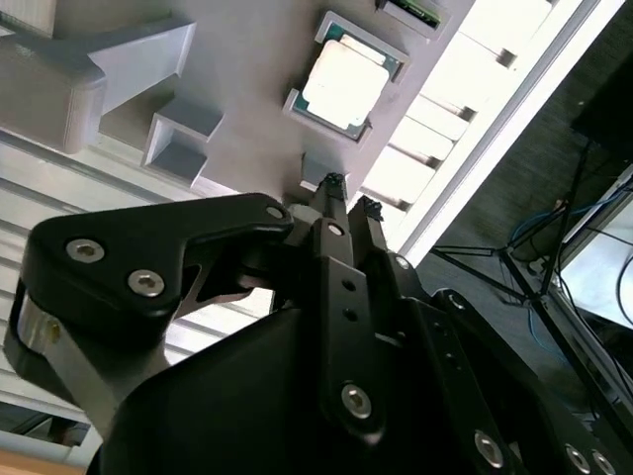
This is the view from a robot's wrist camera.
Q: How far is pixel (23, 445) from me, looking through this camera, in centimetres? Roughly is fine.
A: 79 centimetres
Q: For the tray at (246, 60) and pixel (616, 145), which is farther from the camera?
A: pixel (616, 145)
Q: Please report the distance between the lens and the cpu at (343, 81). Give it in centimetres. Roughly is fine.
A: 23 centimetres
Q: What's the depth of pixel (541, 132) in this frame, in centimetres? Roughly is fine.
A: 112 centimetres
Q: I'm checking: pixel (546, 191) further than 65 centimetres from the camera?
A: yes
